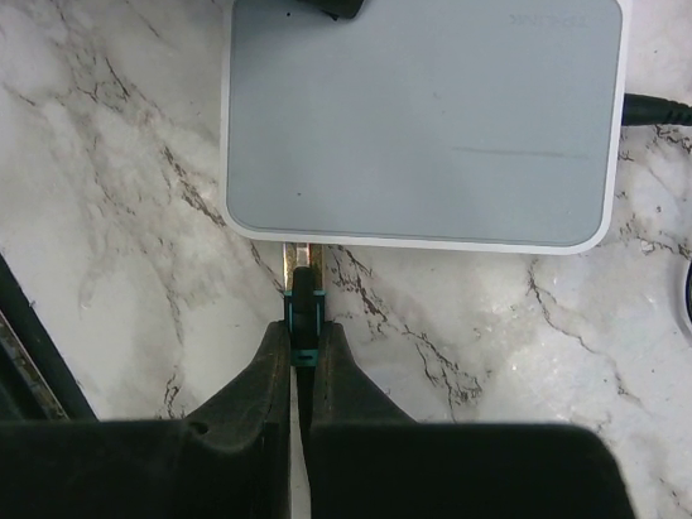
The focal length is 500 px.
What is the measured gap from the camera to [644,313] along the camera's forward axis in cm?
15.3

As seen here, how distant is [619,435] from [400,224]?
0.101 meters

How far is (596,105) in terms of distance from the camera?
0.413 feet

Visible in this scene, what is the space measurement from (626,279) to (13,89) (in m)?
0.201

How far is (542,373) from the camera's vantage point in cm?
15.6

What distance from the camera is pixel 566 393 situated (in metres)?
0.157

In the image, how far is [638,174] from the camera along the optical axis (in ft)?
0.492

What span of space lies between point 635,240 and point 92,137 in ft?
0.562

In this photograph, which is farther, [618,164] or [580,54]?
[618,164]

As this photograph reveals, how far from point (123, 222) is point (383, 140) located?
0.289ft

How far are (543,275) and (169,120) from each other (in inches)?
4.94

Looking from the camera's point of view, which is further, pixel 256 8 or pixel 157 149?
pixel 157 149

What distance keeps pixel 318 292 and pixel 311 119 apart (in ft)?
0.155

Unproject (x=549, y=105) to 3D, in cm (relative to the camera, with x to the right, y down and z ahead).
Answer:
(5.1, -3.9, 12.6)

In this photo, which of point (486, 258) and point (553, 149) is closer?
point (553, 149)

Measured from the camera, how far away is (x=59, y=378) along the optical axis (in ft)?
0.545

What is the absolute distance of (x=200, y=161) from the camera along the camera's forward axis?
0.154 metres

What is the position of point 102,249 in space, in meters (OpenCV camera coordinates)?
(-0.079, -0.003, 0.158)

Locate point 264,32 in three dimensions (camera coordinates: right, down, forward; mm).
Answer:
(-21, -58, 128)

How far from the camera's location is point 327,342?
124mm

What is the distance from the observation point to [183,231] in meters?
0.157
